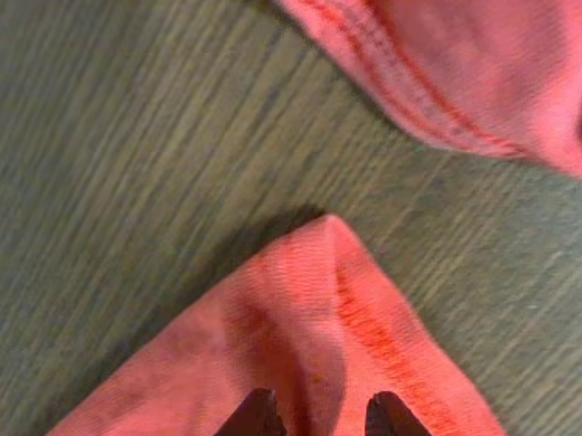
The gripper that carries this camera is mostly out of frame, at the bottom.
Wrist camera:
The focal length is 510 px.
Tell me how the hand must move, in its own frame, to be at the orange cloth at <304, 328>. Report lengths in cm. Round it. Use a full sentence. The arm brings its fingertips to the orange cloth at <304, 328> by translating the gripper 0 cm left, 1 cm up and 2 cm forward.
